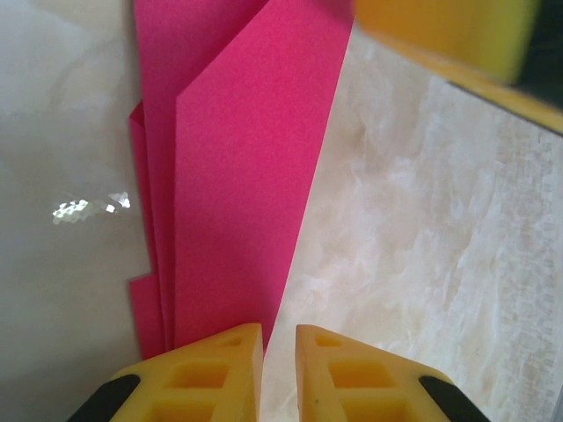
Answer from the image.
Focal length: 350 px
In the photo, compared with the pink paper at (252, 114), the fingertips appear lower.
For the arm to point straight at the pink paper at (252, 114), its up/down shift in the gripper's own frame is 6cm up.
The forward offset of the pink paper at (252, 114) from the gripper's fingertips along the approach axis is 2cm.
